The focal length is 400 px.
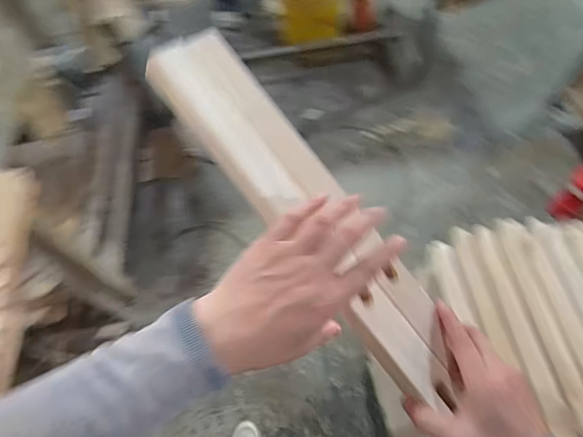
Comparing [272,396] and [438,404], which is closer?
[438,404]

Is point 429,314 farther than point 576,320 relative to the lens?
No

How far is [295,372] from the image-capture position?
4.103ft

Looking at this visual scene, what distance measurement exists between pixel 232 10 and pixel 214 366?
226.3 cm

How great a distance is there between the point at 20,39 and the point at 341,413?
4.277 ft

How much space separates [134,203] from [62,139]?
31.6 centimetres

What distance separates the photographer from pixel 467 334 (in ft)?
1.09

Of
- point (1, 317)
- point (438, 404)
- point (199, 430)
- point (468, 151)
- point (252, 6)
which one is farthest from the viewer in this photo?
point (252, 6)

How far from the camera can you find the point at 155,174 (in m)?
1.61

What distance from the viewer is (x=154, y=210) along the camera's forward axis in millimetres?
1510

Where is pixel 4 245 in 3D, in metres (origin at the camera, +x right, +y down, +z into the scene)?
(-0.464, 0.043, 0.652)

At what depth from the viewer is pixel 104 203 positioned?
50.68 inches

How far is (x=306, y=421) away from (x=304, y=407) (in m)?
0.04

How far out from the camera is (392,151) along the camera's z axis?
5.153 feet

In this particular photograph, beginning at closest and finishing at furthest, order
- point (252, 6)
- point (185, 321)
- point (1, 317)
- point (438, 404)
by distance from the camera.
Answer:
point (185, 321), point (438, 404), point (1, 317), point (252, 6)

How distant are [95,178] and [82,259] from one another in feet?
1.00

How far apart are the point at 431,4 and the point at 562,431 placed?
1542mm

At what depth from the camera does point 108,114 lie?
147.0 centimetres

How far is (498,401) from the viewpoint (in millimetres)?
305

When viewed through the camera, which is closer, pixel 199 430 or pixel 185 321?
pixel 185 321

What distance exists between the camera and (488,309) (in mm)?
640

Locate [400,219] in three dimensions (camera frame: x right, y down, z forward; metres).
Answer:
(0.427, 0.005, 1.536)

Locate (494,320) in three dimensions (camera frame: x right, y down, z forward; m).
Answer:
(0.327, 0.164, 0.631)
